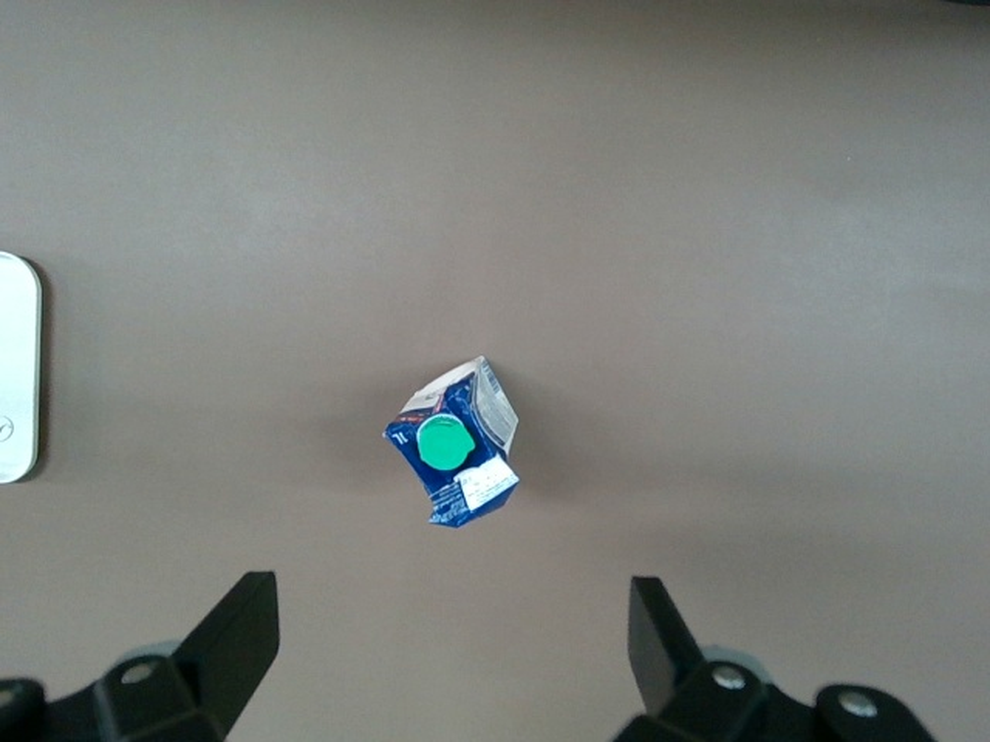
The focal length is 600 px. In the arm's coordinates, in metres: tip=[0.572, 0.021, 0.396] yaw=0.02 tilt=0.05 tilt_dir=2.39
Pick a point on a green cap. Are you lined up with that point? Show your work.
Green cap: at (444, 441)
Where the gripper would land: (490, 439)
Offset right in the picture ≈ -0.028 m
Offset up in the picture ≈ 0.002 m
Picture right, in the arm's axes = (cos(yaw), sin(yaw)) = (cos(0.02), sin(0.02)) = (1.000, 0.020)
Picture up, in the arm's axes = (-sin(yaw), cos(yaw)) = (-0.020, 1.000)
Move = offset right × picture right + offset up × picture up = -0.028 × (1.000, 0.020) + 0.002 × (-0.020, 1.000) = (-0.028, 0.001) m
Goal = tip + move = (0.572, 0.021) + (-0.028, 0.001) = (0.544, 0.022) m
Length of the move = √((-0.028)² + 0.001²) = 0.028 m
Lined up (within 0.02 m)? 0.028 ≥ 0.02, so no
